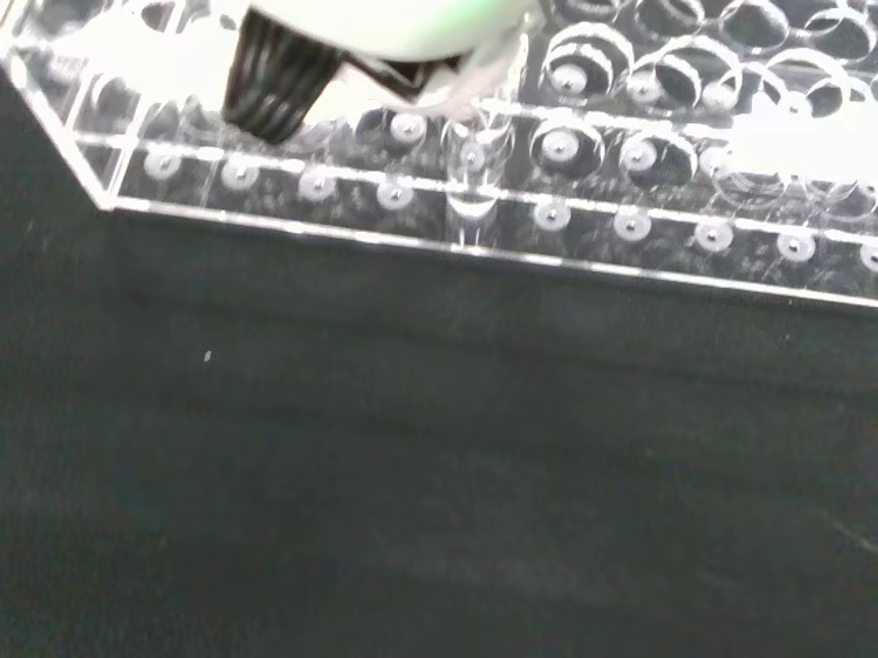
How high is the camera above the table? 22.2 cm.
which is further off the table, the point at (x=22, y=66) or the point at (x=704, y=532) The point at (x=22, y=66).
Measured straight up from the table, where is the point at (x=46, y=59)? 5.2 cm.
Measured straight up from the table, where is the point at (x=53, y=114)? 3.9 cm.
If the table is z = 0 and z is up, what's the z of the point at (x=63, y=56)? 4.9 cm.
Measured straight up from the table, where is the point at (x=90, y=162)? 1.6 cm.
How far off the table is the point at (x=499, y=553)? 0.0 cm.
